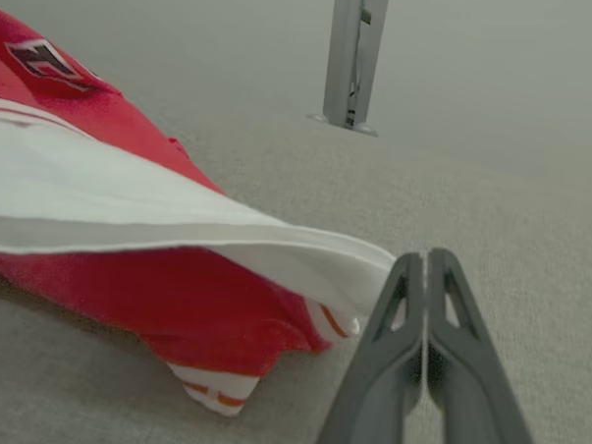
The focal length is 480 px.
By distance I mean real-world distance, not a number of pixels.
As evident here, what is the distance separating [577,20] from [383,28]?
25.7 centimetres

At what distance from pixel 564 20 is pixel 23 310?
629 millimetres

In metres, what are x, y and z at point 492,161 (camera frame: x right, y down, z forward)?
(0.294, -0.094, 0.693)

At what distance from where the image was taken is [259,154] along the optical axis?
36.9cm

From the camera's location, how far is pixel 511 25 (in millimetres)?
587

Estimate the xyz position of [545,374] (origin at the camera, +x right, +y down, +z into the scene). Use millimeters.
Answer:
(126, 79, 227)

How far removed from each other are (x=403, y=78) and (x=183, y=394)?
0.58m

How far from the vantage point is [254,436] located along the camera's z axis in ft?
0.64

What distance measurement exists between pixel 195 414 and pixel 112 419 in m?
0.03

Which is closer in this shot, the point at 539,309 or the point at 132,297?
the point at 132,297

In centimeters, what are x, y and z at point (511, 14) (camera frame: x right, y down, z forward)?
(27.4, -27.1, 57.9)

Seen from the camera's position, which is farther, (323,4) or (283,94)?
(283,94)

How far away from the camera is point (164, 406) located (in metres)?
0.20

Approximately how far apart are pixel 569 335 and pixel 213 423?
0.19 meters

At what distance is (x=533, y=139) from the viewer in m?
0.65

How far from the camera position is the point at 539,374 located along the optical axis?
227mm

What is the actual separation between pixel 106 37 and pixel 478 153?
0.57 m

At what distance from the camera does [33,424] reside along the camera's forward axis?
19.8 cm

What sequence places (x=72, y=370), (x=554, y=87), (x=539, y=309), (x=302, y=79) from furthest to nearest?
(x=302, y=79) > (x=554, y=87) > (x=539, y=309) > (x=72, y=370)

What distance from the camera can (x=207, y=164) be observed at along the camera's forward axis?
0.34 metres

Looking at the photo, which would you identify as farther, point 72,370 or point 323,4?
point 323,4

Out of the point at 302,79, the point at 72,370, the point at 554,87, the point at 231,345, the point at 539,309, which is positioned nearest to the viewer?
the point at 231,345

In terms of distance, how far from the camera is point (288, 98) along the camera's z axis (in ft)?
2.45
